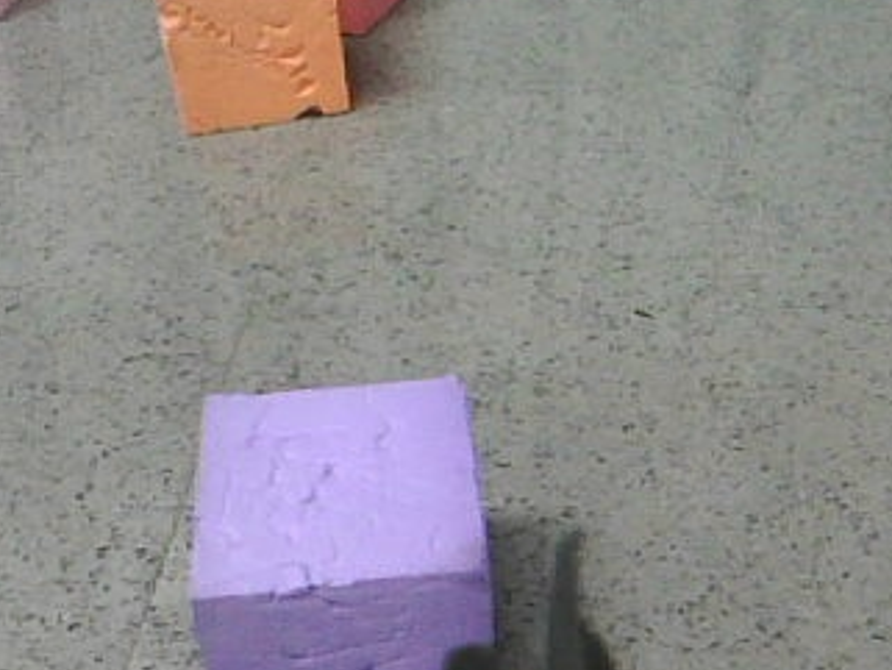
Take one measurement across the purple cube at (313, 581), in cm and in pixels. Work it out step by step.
Actual size ~ 5.7 cm
Endpoints: (191, 591), (488, 567)
Apparent size = sqrt((488 - 191)**2 + (591 - 567)**2) = 298 px
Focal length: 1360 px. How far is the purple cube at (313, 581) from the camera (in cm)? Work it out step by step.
Distance from the camera = focal length * actual size / apparent size = 1360 * 5.7 / 298 = 26.0 cm
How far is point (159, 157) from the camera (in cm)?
50.5
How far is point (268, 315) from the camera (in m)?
0.43
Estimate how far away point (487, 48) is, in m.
0.56
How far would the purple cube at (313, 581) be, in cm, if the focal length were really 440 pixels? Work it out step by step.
Distance from the camera = focal length * actual size / apparent size = 440 * 5.7 / 298 = 8.4 cm
